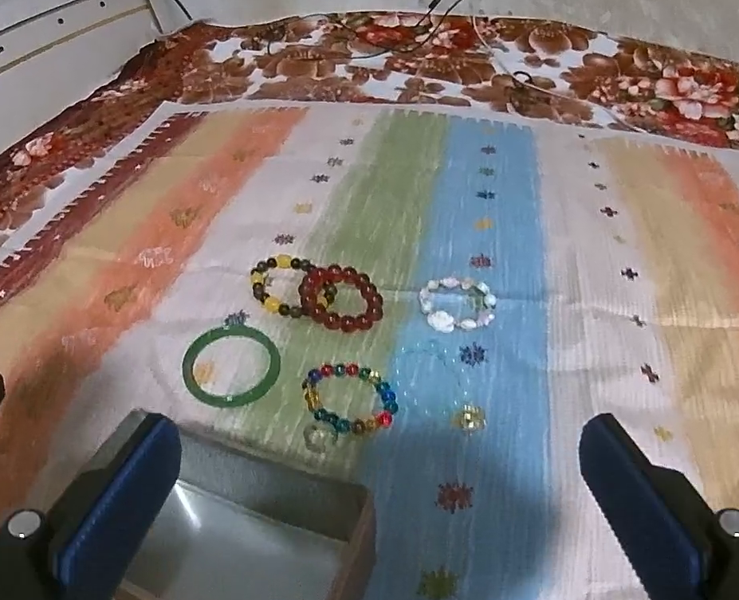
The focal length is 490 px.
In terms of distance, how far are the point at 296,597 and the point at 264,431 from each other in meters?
0.12

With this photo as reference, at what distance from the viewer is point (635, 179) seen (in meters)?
0.55

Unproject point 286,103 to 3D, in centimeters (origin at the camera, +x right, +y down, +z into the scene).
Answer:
(-14.1, -32.7, 76.8)

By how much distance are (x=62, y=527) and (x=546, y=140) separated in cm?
69.8

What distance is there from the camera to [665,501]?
7.2 centimetres

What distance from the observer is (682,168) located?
57.3 centimetres

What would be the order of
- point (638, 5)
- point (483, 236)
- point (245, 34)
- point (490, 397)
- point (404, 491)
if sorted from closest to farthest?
point (404, 491) → point (490, 397) → point (483, 236) → point (638, 5) → point (245, 34)

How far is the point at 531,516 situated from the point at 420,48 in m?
0.93

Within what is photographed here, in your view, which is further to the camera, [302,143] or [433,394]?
[302,143]

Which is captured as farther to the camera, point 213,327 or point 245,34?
point 245,34

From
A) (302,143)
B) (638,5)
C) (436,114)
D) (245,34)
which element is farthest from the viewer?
(245,34)

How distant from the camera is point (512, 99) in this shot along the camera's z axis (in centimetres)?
76.0

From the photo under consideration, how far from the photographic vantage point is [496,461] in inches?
11.25

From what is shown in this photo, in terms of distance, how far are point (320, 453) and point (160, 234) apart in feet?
1.07

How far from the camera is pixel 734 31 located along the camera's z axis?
742mm

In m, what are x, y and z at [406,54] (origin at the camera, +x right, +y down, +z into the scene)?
(0.073, -0.493, 0.897)

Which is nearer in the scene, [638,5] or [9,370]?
[9,370]

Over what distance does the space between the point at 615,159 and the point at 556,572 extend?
552 millimetres

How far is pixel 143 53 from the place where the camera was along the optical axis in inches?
39.95

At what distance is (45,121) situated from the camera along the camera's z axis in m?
0.85

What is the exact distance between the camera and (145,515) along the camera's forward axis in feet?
0.29

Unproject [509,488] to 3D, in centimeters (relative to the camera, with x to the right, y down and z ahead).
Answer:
(8.3, 11.3, 27.0)

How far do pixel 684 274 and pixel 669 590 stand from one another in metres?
0.44
